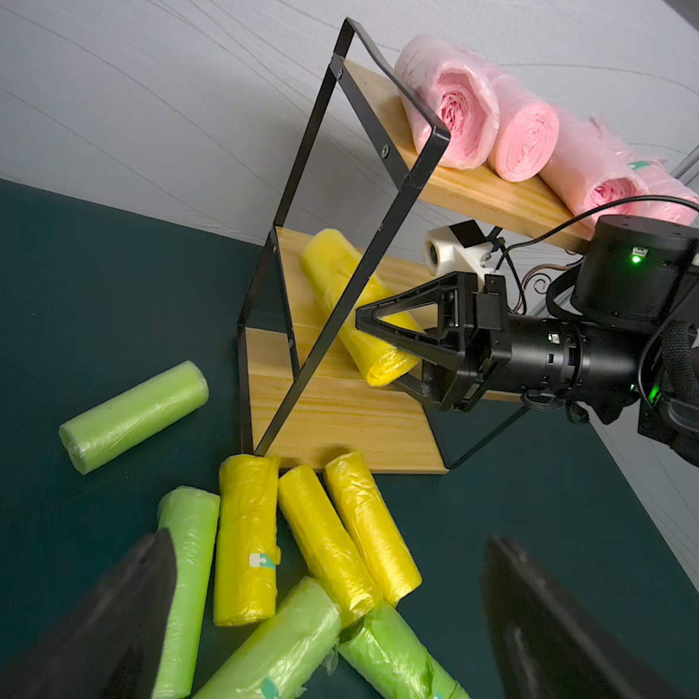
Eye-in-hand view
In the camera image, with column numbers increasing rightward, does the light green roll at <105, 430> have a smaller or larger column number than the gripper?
Smaller.

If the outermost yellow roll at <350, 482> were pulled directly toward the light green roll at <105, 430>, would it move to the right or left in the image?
Left.

